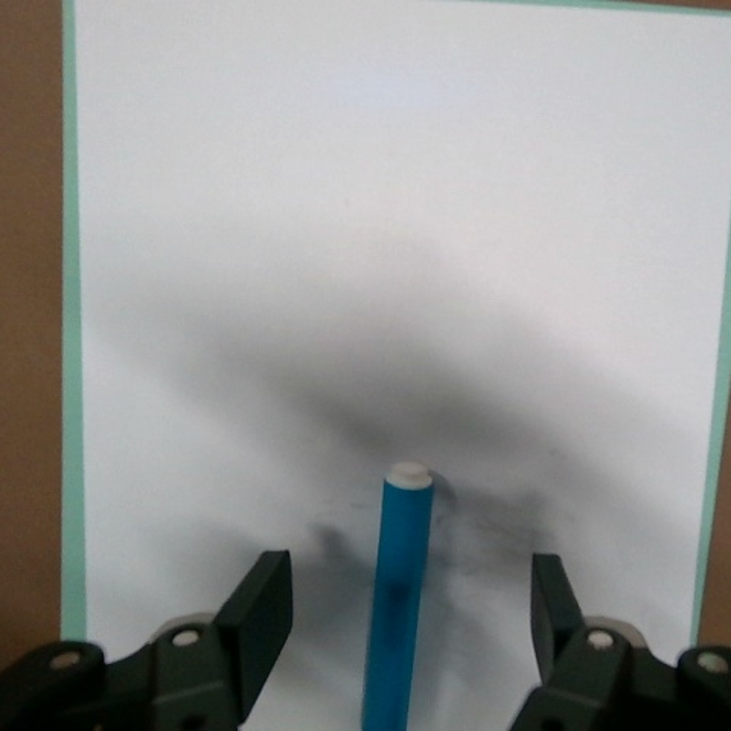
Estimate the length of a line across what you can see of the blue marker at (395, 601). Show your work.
Actual span ≈ 1.5 cm
Opposite edges: (373, 599), (418, 604)
Span in the image = √((418 - 373)² + (604 - 599)²) = 45 px
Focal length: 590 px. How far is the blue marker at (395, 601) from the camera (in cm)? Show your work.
Distance from the camera = focal length × actual span / span in the image = 590 × 1.5 / 45 = 19.7 cm
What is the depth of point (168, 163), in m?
0.188
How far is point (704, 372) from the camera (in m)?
0.196
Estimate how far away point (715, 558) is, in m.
0.203
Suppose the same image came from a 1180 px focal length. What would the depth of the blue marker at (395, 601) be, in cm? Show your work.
Distance from the camera = focal length × actual span / span in the image = 1180 × 1.5 / 45 = 39.3 cm
